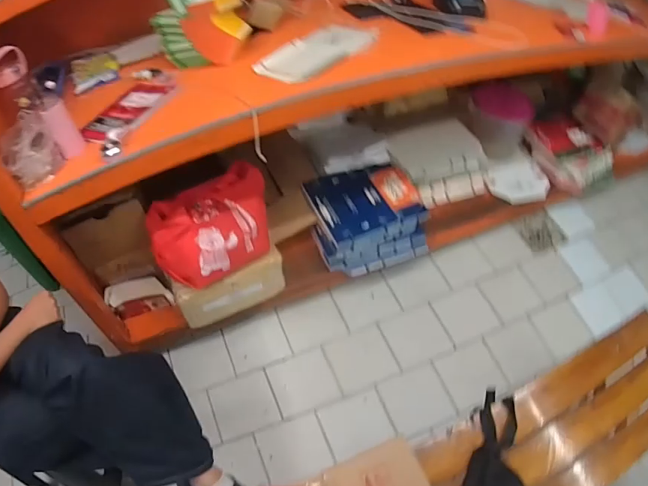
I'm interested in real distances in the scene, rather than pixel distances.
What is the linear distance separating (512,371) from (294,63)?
1038 mm

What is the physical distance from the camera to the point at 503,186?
1.549 meters

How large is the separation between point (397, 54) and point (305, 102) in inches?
10.74

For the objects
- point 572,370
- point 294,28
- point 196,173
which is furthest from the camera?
point 196,173

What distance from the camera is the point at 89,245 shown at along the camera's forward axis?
3.753 ft

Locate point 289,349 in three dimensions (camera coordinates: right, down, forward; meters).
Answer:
(-0.104, 0.326, 1.391)

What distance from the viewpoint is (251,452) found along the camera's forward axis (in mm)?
1174

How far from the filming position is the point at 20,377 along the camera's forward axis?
0.688 metres

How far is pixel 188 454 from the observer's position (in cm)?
82.8

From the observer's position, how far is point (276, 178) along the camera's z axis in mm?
1471

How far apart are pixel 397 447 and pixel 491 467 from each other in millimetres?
175

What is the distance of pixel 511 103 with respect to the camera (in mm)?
1548

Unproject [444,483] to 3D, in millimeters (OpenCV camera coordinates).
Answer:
(231, 415, 727)

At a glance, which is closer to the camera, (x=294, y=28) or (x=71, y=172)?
(x=71, y=172)

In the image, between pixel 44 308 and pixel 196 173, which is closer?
pixel 44 308

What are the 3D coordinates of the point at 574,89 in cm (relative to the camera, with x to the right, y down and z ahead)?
(97.5, -61.9, 152.7)

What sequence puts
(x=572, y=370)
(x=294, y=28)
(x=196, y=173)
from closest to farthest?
(x=572, y=370), (x=294, y=28), (x=196, y=173)

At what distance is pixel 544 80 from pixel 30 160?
1.670 metres

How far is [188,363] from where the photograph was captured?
53.58 inches

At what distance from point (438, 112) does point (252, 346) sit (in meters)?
1.042

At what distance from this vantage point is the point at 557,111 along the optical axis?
154.6 cm

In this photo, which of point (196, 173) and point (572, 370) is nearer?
point (572, 370)

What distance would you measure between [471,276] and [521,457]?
0.802m
